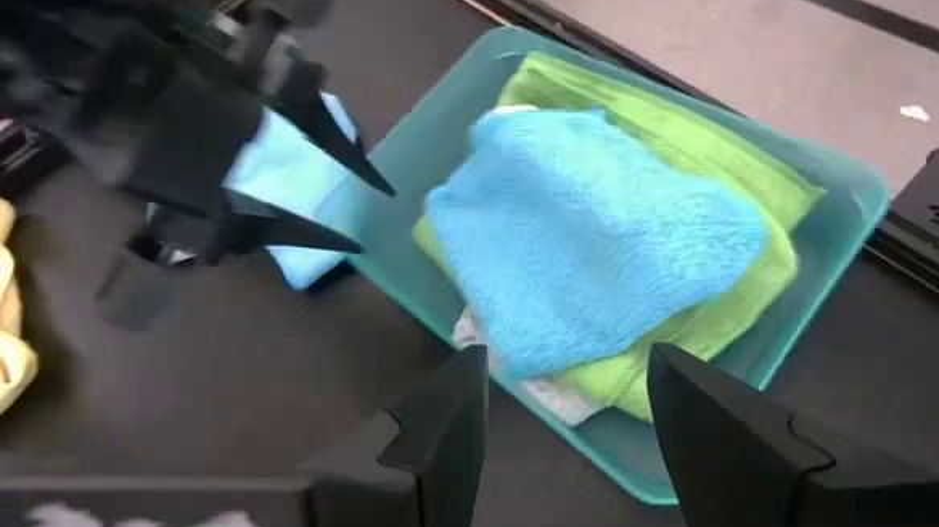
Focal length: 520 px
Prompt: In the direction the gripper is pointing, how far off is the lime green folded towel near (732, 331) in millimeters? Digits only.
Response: 128

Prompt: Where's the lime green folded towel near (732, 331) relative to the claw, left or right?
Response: right

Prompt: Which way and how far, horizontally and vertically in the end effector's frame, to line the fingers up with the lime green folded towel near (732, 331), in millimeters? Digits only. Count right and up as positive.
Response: [92, -57]

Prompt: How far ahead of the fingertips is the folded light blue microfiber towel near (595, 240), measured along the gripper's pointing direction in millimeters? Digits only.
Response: 149

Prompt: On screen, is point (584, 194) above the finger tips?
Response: yes

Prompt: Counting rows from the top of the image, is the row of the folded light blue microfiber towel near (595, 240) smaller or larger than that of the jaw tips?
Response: smaller

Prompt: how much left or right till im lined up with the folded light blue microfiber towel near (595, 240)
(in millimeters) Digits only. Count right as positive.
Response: 27

